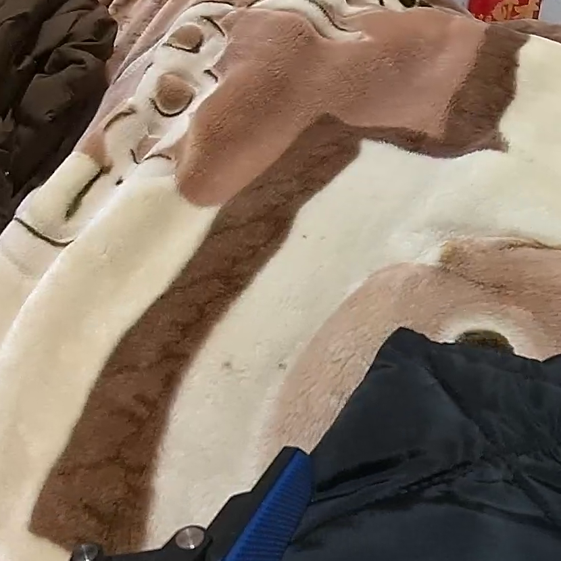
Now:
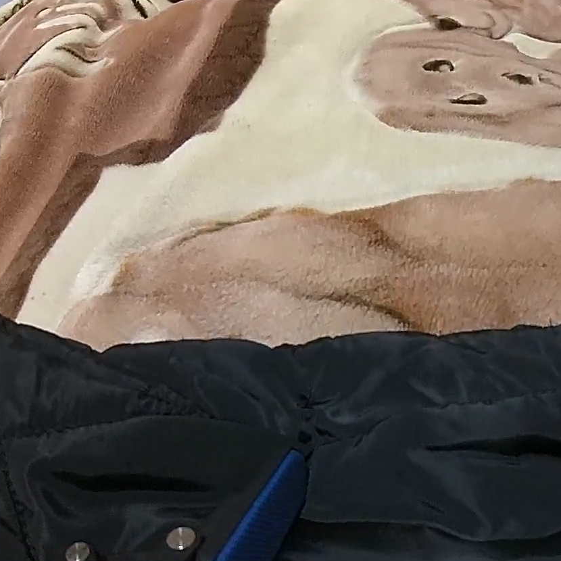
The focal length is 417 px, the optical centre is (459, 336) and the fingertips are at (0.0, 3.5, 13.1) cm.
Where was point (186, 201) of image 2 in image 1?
[499, 209]
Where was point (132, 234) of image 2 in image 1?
[455, 220]
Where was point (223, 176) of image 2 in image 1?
[525, 198]
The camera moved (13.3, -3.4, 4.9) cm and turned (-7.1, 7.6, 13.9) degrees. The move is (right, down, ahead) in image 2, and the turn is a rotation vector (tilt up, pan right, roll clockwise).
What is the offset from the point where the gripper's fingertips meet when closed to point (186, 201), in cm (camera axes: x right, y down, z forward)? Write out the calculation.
Match in image 1: (499, 209)
Lens distortion: too large to triangulate
Estimated depth ≈ 20.2 cm
Right of the camera ≈ -16.5 cm
Down from the camera ≈ -8.2 cm
Offset = (right, down, depth) - fingertips = (-16.5, -8.2, 20.2) - (0.0, 3.5, 13.1) = (-16.5, -11.7, 7.1) cm
Between the fingers? no
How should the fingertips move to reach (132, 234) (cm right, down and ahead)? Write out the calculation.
Match in image 1: (455, 220)
Lens distortion: too large to triangulate
Estimated depth ≈ 18.3 cm
Right of the camera ≈ -19.2 cm
Down from the camera ≈ -6.0 cm
Offset = (right, down, depth) - fingertips = (-19.2, -6.0, 18.3) - (0.0, 3.5, 13.1) = (-19.2, -9.5, 5.2) cm
Between the fingers? no
